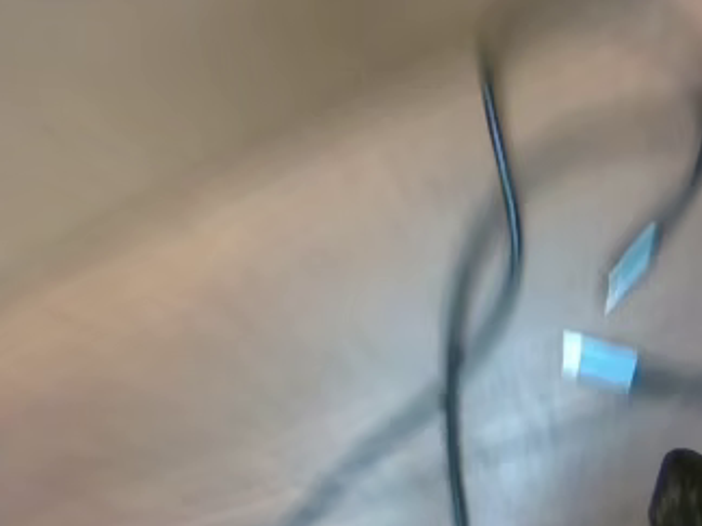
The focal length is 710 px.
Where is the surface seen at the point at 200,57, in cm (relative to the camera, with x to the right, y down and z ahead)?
(-6.2, -8.5, 28.4)

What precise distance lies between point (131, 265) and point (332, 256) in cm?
11.6

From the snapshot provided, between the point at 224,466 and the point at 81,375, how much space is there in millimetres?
98

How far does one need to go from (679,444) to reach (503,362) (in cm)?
7.4

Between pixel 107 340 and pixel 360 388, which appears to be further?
pixel 107 340

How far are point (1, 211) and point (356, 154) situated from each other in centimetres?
17.7

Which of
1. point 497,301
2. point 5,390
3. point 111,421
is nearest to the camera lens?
point 497,301

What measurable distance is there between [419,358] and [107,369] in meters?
0.17

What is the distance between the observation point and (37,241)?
36.2cm

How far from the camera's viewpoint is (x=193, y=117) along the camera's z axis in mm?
318

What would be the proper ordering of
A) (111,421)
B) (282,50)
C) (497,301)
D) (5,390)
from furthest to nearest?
1. (5,390)
2. (111,421)
3. (497,301)
4. (282,50)

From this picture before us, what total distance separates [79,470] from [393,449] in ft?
0.54

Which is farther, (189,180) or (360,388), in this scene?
(189,180)

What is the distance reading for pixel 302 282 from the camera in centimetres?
35.1

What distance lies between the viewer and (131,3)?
0.806 feet

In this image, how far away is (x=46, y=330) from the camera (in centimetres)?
38.6

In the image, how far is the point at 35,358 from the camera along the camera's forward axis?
0.38m

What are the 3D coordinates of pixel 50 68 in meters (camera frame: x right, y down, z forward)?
(-0.115, -0.075, 0.260)

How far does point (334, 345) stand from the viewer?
0.34m

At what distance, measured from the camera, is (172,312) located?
1.203 feet

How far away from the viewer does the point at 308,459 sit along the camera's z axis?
326 mm

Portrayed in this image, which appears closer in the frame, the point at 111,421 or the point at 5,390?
the point at 111,421

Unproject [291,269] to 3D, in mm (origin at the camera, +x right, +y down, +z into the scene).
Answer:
(-30, 3, 355)
